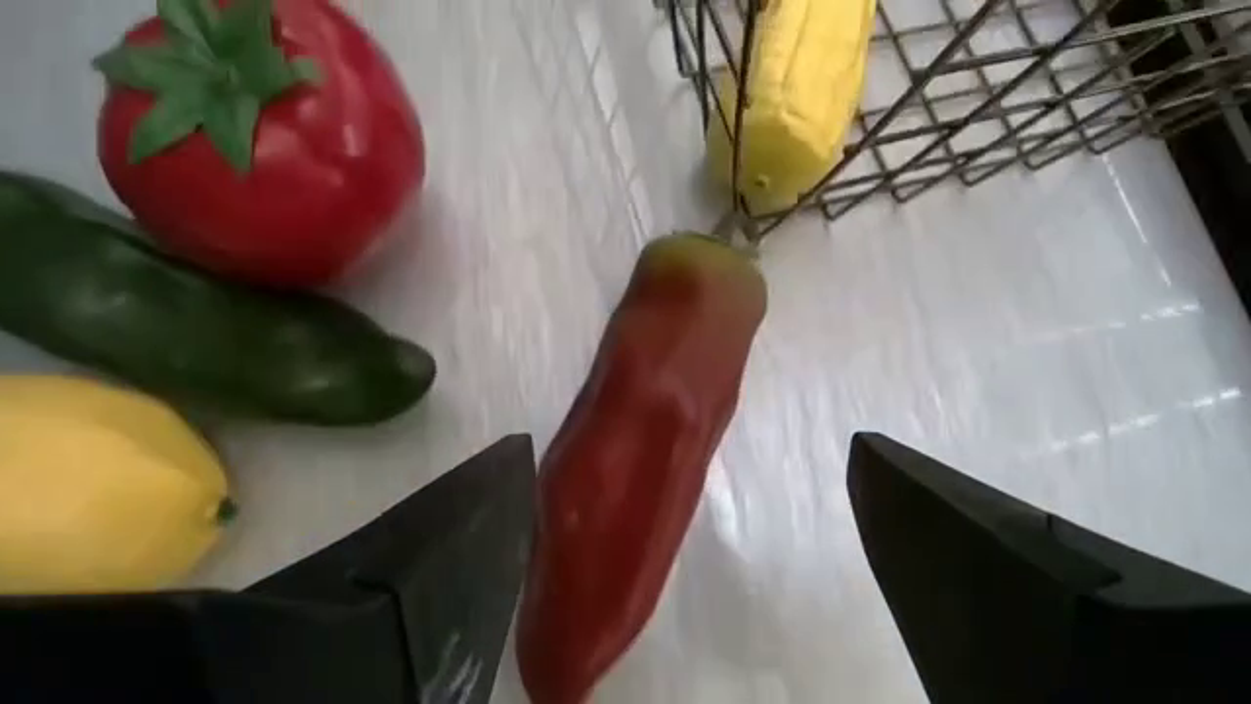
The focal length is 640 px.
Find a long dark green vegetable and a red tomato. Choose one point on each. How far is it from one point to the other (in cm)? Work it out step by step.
Long dark green vegetable: pixel (258, 352), depth ≈ 15.5 cm
Red tomato: pixel (276, 223), depth ≈ 14.4 cm
Gap in the image plane ≈ 3.1 cm
Depth gap = 15.5 − 14.4 = 1.1 cm
Straight-line distance = √(gap in the image plane² + depth gap²) = √(3.1² + 1.1²) = 3.3 cm
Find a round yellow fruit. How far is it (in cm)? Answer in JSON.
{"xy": [114, 505], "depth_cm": 13.2}
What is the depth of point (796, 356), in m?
0.196
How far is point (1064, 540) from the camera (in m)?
0.068
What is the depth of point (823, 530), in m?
0.183
